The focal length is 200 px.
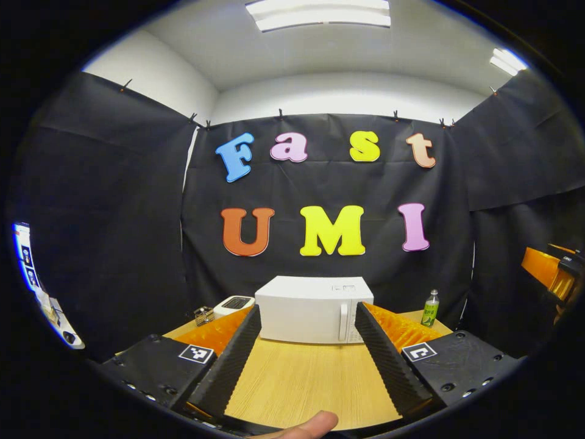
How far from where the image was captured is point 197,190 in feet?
3.615

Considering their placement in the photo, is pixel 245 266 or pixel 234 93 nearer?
pixel 245 266

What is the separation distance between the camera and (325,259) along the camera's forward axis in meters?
0.992

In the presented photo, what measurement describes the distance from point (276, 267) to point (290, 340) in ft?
1.580

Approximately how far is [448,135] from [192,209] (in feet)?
5.926

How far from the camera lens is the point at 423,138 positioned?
0.961m

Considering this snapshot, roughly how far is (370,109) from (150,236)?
6.226ft

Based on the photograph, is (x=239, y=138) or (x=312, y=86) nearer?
(x=239, y=138)

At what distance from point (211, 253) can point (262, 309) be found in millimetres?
585

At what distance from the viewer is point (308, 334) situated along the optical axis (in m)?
0.565

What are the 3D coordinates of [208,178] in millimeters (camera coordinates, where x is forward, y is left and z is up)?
(1131, 538, 294)

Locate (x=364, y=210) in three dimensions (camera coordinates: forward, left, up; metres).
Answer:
(1.004, -0.390, 0.059)

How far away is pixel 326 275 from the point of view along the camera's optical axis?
0.971 m

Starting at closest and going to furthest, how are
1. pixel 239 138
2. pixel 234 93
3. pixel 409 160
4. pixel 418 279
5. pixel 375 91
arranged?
pixel 418 279, pixel 409 160, pixel 239 138, pixel 375 91, pixel 234 93

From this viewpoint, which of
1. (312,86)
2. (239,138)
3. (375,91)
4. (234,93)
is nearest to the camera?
(239,138)

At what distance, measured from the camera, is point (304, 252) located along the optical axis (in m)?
1.013

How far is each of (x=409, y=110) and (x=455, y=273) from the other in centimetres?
153.5

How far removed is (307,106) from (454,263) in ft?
5.909

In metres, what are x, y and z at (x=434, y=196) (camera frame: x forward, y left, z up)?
(0.884, -0.799, 0.153)

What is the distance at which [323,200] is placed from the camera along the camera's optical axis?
41.49 inches

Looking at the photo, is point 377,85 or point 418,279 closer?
point 418,279

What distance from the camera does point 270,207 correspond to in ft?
3.531

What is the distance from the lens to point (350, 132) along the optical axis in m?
1.086
